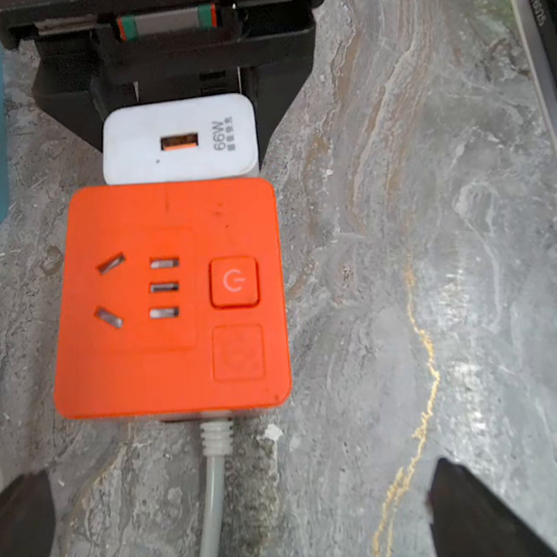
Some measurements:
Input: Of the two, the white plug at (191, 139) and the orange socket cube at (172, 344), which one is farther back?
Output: The white plug
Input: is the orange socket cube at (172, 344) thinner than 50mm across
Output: No
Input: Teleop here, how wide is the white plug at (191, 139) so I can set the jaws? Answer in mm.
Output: 26mm
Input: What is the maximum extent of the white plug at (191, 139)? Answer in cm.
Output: 5.0cm
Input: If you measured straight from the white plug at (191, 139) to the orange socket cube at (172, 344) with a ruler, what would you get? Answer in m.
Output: 0.061m
